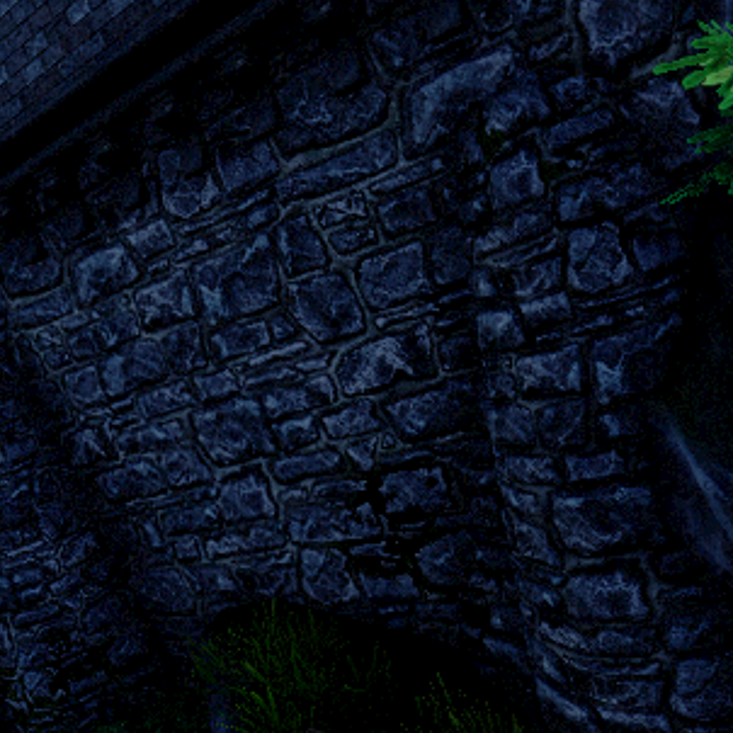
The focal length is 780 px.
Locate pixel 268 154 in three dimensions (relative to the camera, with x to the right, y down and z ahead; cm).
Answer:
(-108, -216, 850)

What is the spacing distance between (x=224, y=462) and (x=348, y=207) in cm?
358

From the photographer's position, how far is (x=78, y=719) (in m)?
10.1

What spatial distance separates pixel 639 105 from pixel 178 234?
4.95m

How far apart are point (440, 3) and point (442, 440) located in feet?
13.2

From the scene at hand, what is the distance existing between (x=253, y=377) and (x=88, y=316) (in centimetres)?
266

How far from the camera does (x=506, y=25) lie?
23.9ft

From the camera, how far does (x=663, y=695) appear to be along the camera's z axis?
6.25m

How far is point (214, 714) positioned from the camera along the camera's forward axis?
896 centimetres

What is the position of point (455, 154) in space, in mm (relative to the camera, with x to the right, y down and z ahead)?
(757, -1882, 7686)

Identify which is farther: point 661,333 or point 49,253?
point 49,253

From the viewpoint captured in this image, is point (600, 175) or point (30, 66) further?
point (30, 66)

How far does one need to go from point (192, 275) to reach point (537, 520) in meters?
4.93

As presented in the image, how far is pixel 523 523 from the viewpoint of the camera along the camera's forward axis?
23.2ft

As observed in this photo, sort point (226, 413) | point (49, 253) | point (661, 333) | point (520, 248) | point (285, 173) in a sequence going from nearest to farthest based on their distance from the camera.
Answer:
point (661, 333) < point (520, 248) < point (285, 173) < point (226, 413) < point (49, 253)

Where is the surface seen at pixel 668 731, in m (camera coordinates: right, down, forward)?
(2.40, 2.96, 6.22)

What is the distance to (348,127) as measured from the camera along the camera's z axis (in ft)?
26.5

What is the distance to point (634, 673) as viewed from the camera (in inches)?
248

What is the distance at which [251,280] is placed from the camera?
29.4ft

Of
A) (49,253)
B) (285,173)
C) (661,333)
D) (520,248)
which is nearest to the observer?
(661,333)

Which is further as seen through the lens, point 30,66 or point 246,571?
point 246,571

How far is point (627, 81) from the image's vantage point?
7007 millimetres

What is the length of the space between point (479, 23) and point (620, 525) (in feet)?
14.5
